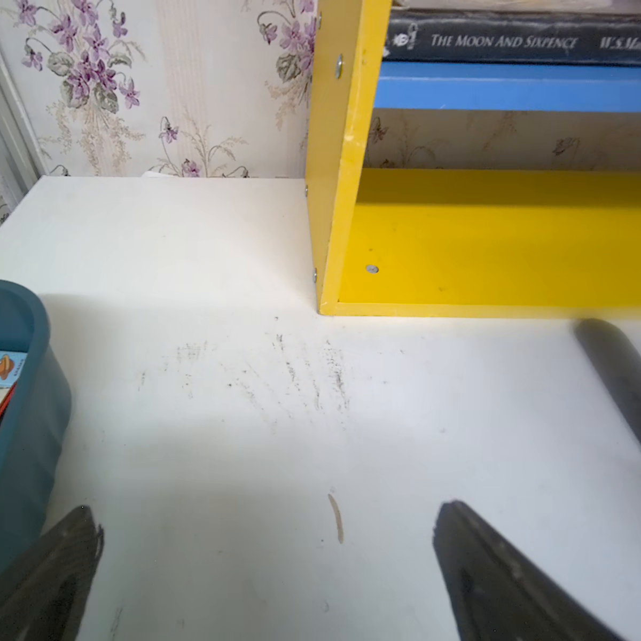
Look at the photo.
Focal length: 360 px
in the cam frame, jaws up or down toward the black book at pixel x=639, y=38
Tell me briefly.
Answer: Go up to aim at the black book at pixel x=639, y=38.
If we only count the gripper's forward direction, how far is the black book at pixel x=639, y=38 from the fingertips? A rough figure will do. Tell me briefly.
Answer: The black book at pixel x=639, y=38 is 14 cm ahead.
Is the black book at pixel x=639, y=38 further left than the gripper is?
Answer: No.
